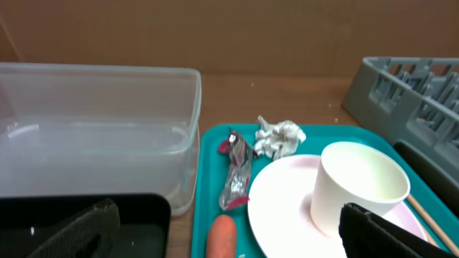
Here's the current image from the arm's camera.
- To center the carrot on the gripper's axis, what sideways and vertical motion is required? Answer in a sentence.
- Lining up the fingers on the carrot means moving them 7 mm left and 118 mm down.
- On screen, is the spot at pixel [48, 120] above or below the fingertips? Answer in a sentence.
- The spot at pixel [48, 120] appears above the fingertips in the image.
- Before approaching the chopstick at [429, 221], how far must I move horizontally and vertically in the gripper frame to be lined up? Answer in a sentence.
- In the tool frame, pointing the fingers straight at the chopstick at [429, 221] calls for a shift of 238 mm right and 147 mm down.
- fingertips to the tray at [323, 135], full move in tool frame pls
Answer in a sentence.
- In the end effector's own frame, reaching the tray at [323, 135] takes a move of 162 mm right, 115 mm down and 292 mm forward.
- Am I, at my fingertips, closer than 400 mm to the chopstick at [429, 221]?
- yes
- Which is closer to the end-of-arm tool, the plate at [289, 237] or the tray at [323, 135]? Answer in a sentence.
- Between the plate at [289, 237] and the tray at [323, 135], my fingertips are closest to the plate.
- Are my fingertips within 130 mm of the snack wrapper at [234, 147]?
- no
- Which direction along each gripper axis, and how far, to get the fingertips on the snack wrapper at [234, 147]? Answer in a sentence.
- Measured from the fingertips in the gripper frame, the snack wrapper at [234, 147] lies 6 mm right, 79 mm down and 188 mm forward.
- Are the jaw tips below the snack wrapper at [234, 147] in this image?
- Yes.
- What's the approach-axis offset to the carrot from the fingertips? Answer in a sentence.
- Measured along the approach axis, the fingertips are short of the carrot by 84 mm.
